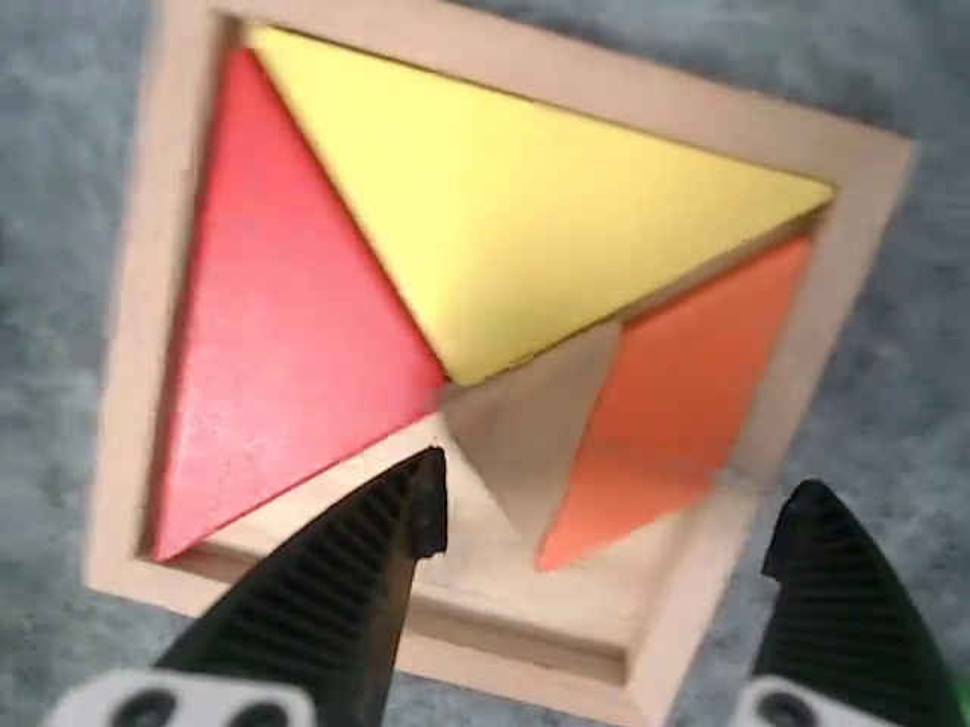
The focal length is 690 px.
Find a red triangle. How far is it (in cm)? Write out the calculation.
Location: (305, 364)
Endpoints: (187, 302), (419, 333)
Size in pixels = √((419 − 187)² + (333 − 302)²) = 234 px
Physical size ≈ 4.4 cm
Depth = focal length × physical size / size in pixels = 690 × 4.4 / 234 = 13.0 cm
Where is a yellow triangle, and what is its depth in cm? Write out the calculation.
Location: (520, 218)
Endpoints: (464, 384), (542, 105)
Size in pixels = √((542 − 464)² + (384 − 105)²) = 290 px
Physical size ≈ 5.0 cm
Depth = focal length × physical size / size in pixels = 690 × 5.0 / 290 = 11.9 cm
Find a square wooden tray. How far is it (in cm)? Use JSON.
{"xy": [597, 636], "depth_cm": 14.3}
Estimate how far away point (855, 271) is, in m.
0.117
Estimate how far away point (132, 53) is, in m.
0.127
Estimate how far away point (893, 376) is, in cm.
12.9
